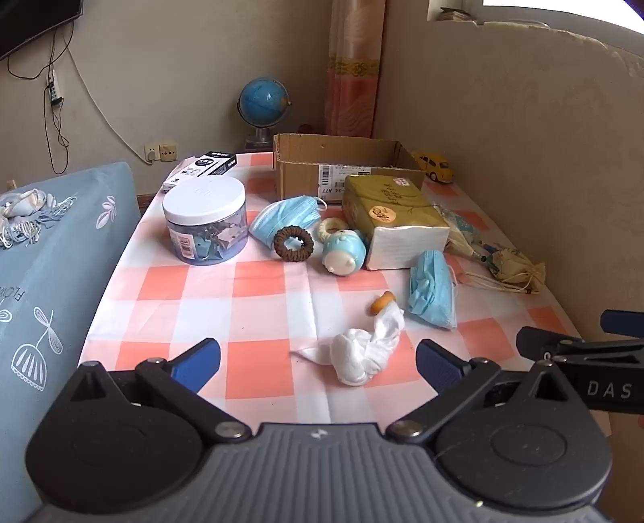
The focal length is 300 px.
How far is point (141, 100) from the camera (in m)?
1.047
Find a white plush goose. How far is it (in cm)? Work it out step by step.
Position in the image: (362, 354)
Edge pixels: (348, 329), (377, 373)
Apparent span = √((377 - 348)² + (373 - 329)²) = 53 px
Physical span ≈ 4.2 cm
Depth = focal length × physical span / apparent span = 300 × 4.2 / 53 = 23.8 cm
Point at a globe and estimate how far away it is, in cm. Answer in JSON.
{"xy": [264, 105], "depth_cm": 103.6}
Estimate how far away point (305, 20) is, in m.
0.962
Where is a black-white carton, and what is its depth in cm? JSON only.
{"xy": [203, 167], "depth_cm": 49.4}
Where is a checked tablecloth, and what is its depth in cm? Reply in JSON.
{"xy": [258, 362], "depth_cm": 24.2}
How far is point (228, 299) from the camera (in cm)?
29.5
